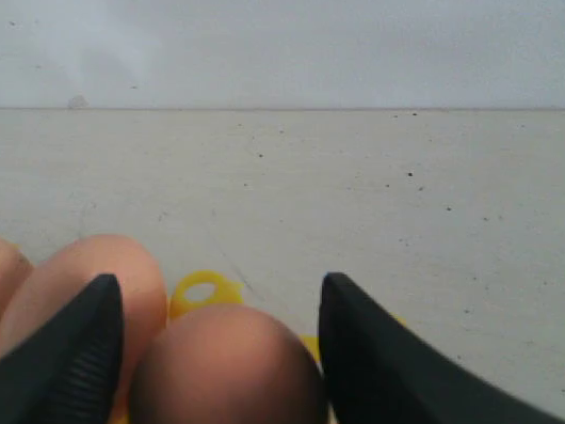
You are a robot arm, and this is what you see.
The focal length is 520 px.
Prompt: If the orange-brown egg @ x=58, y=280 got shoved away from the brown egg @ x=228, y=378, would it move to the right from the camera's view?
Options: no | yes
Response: no

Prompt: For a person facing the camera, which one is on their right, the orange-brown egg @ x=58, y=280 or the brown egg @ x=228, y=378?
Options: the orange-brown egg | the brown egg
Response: the orange-brown egg

